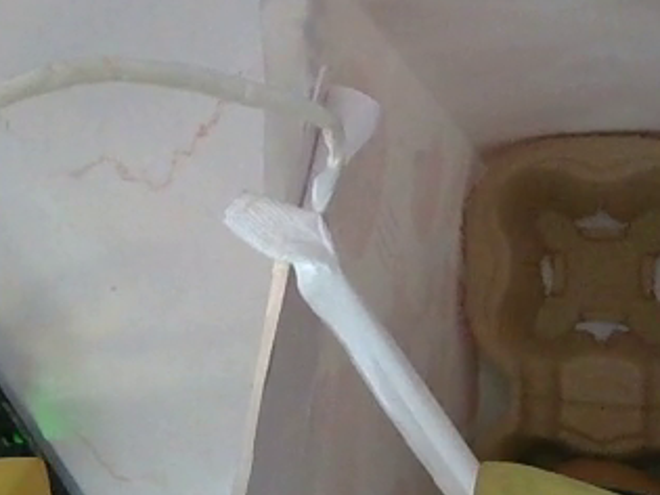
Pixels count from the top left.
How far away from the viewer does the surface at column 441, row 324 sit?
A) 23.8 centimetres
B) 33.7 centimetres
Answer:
B)
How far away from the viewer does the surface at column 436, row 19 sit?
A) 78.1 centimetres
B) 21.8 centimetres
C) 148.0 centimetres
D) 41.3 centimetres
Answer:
B)
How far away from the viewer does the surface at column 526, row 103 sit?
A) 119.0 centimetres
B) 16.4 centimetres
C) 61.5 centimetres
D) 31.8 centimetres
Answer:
D)
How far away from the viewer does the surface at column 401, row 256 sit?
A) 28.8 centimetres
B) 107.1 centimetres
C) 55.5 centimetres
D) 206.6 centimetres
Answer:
A)
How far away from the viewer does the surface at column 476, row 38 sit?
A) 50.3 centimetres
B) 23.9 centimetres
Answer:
B)
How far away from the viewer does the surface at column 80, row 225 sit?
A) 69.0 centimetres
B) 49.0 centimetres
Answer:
B)
